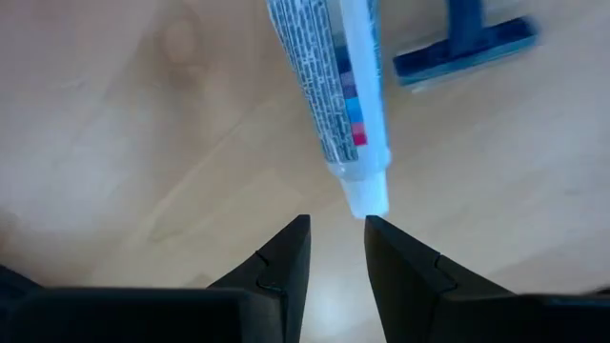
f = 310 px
Tell me how the hand must move, in its own frame, to be at the small white toothpaste tube. (in cm) Roughly is fine. Answer in JSON. Count right and up and forward as positive.
Answer: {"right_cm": 0, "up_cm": 6, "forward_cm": 0}
